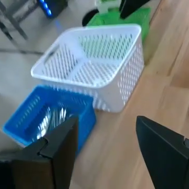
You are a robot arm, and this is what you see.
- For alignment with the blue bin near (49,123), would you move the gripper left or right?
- left
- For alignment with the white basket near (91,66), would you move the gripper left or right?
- left
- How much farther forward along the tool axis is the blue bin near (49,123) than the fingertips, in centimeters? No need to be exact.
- approximately 21 centimeters
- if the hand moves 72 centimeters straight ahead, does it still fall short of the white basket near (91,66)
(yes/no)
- no
